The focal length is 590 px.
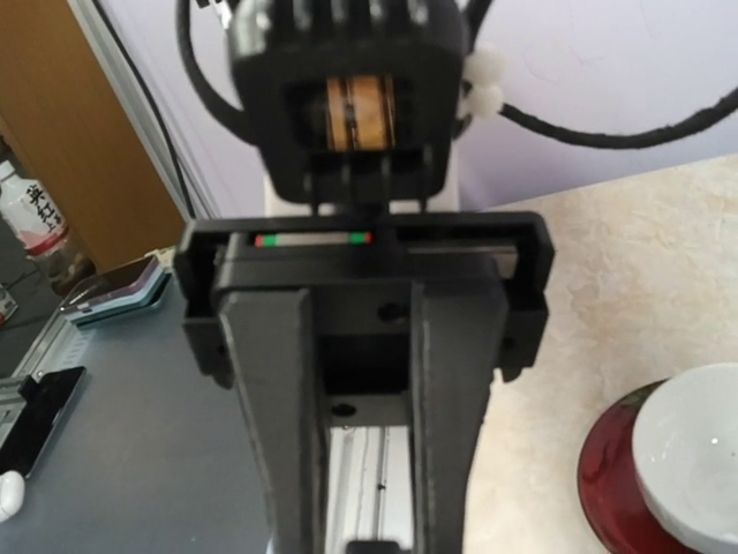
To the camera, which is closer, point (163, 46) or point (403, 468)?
point (403, 468)

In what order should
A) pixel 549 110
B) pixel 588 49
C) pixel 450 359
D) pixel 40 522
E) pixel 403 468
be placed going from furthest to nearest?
pixel 549 110, pixel 588 49, pixel 40 522, pixel 403 468, pixel 450 359

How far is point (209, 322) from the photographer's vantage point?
0.156m

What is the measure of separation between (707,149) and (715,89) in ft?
0.255

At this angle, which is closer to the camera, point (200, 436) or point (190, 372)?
point (200, 436)

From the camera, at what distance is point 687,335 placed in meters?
0.434

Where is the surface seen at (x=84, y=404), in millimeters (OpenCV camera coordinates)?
(-315, 144, 621)

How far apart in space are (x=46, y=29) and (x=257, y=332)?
54.06 inches

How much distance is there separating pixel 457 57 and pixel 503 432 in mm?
387

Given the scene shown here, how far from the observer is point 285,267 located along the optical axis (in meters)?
0.141

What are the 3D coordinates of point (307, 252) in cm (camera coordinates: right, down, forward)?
(-1.4, -0.6, 14.5)

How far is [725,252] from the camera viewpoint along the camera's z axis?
488 mm

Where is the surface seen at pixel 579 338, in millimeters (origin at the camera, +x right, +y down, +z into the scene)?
(180, 51, 473)

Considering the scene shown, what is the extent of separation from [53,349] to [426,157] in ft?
2.576

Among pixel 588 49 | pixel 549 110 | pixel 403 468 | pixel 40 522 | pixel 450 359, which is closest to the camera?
pixel 450 359

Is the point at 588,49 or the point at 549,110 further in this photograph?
the point at 549,110

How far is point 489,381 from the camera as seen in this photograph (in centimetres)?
12.6

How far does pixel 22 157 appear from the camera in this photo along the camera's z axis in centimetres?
138.6

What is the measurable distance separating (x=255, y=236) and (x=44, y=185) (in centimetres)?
153.7

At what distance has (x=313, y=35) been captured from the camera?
0.075 m

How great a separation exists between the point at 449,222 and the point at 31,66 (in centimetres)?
142.9

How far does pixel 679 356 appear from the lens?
1.382ft

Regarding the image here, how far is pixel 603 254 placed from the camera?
545 millimetres
